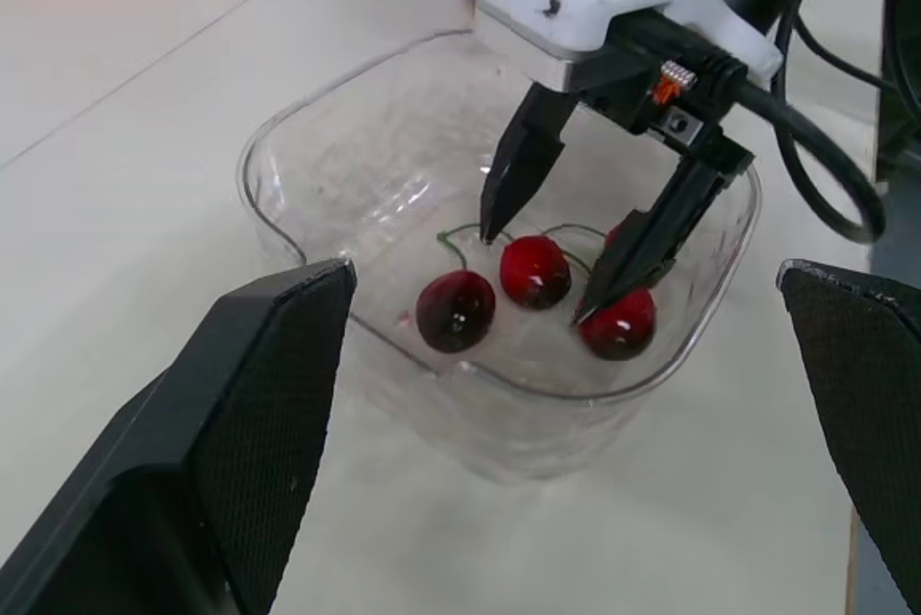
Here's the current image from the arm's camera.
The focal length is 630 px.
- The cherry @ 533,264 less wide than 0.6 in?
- No
